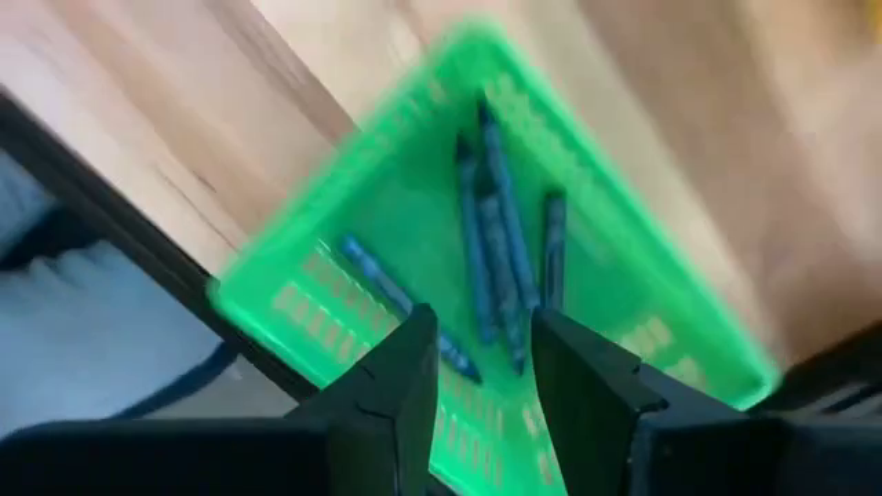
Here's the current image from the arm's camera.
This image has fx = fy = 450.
1. Determine the axial distance between the fingertips and the green tray at <276, 296>.
3.9 cm more.
2. Is my end effector aligned on the green tray at <276, 296> inside 3 cm? (Y/N)
N
